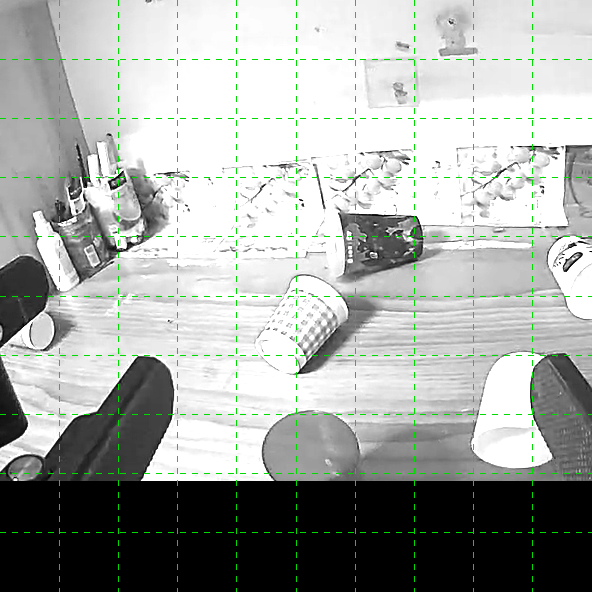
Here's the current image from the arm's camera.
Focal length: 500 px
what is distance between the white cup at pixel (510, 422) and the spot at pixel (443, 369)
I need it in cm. 13.6
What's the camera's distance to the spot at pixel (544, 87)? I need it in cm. 57.6
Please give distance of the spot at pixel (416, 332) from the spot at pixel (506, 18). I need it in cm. 40.2
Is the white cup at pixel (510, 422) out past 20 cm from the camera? Yes.
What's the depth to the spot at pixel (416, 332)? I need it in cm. 51.9
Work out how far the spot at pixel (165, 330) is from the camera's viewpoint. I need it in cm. 61.4
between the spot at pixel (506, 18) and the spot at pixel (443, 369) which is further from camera spot at pixel (506, 18)
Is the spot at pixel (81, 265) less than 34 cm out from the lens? No.
